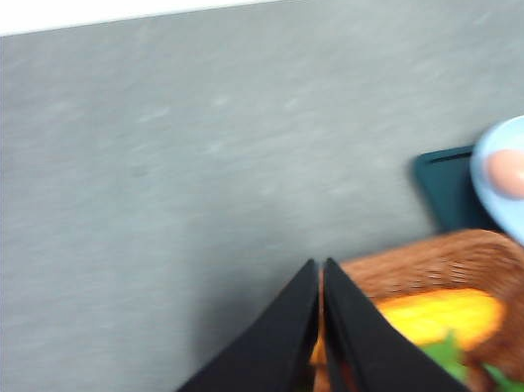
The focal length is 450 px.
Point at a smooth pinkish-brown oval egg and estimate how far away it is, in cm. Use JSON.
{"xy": [517, 172], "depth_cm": 42.3}
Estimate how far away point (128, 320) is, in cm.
36.3
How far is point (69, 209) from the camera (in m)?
0.427
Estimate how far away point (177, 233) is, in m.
0.417
